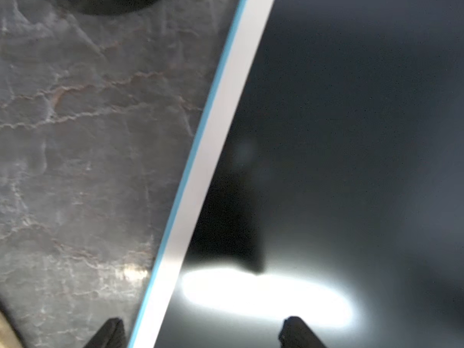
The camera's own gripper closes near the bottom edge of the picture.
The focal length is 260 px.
From the hand camera, give the tablet's vertical offset from the gripper centerline. Report lengths in millimetres.

up: 29

find the forward offset of the tablet from the fingertips along the gripper's pointing direction
Report lengths in millimetres. Just the number.

30

Tell me whether the tablet is left or right of the end effector.

right

